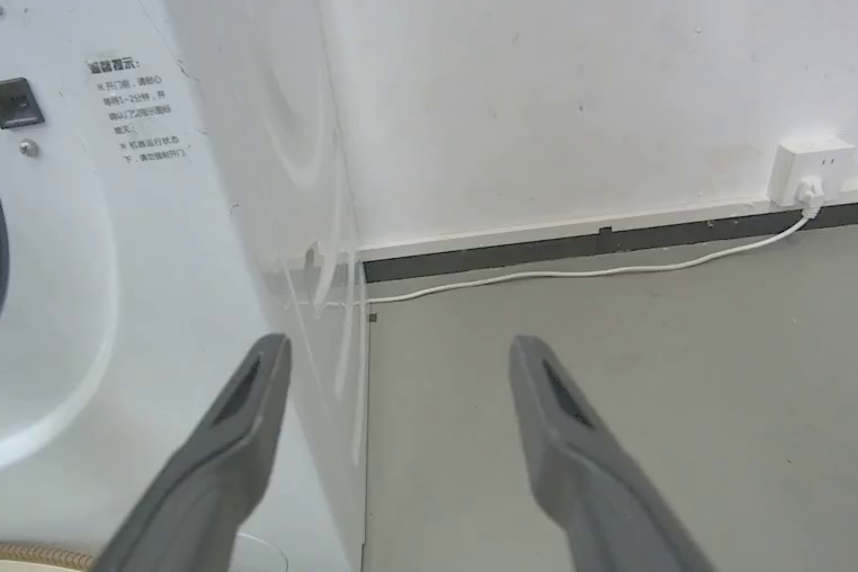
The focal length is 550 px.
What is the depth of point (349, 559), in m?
0.483
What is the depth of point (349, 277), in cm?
68.0
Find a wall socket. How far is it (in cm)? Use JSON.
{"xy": [810, 157], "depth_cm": 79.0}
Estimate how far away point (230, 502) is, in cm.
7.8
